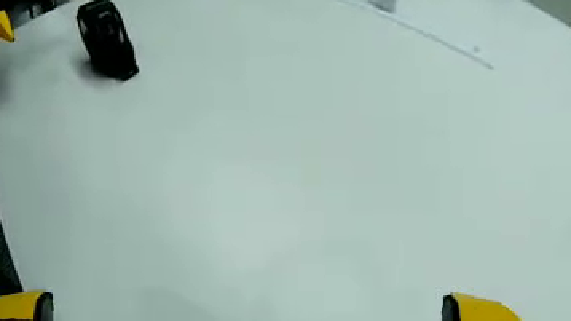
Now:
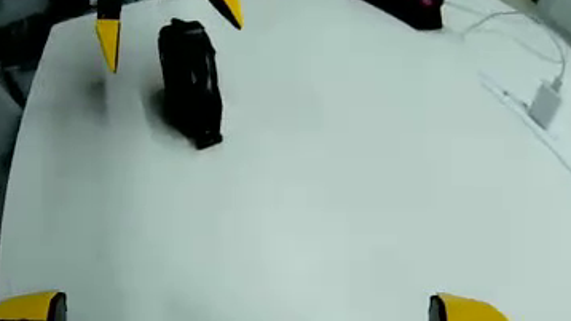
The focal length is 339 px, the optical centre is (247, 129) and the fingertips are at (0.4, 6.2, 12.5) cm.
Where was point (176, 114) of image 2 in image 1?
[100, 63]
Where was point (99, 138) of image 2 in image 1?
[47, 97]
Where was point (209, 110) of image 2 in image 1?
[125, 55]
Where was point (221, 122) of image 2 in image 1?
[135, 59]
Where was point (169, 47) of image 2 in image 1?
[86, 16]
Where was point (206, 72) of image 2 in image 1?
[117, 25]
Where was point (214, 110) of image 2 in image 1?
[128, 53]
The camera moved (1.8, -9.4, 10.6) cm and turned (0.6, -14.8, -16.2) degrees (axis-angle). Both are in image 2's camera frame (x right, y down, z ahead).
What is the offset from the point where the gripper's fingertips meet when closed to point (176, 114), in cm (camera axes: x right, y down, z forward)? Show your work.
Same point in image 1: (100, 63)
Lens distortion: too large to triangulate
Estimated depth: about 31.0 cm
Right of the camera = (x - centre x) * depth / focal length = (176 - 247) * 31.0 / 339 = -6.5 cm
Down from the camera = (y - centre y) * depth / focal length = (114 - 129) * 31.0 / 339 = -1.4 cm
Offset = (right, down, depth) - fingertips = (-6.5, -1.4, 31.0) - (0.4, 6.2, 12.5) = (-6.9, -7.6, 18.5) cm
Between the fingers? no
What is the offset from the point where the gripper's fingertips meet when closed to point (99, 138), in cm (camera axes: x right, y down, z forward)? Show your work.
Same point in image 1: (47, 97)
Lens distortion: too large to triangulate
Estimated depth: about 30.6 cm
Right of the camera: about -14.3 cm
Down from the camera: about 0.8 cm
Offset = (right, down, depth) - fingertips = (-14.3, 0.8, 30.6) - (0.4, 6.2, 12.5) = (-14.7, -5.4, 18.1) cm
Between the fingers? no
